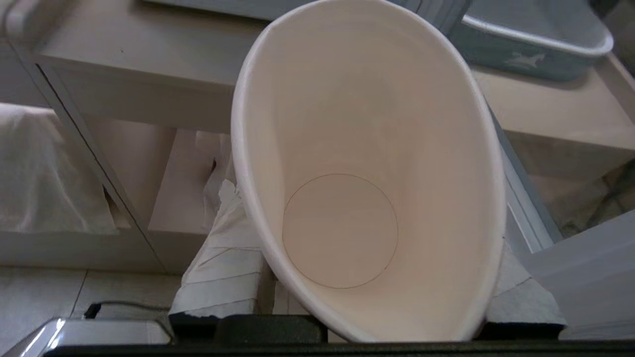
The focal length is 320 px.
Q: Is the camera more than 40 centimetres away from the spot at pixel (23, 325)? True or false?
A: True
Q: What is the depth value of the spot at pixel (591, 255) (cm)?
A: 19 centimetres
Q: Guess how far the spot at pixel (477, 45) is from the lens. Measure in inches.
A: 19 inches
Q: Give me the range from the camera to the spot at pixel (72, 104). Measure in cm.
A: 42 centimetres
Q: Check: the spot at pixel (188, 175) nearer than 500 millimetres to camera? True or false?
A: False
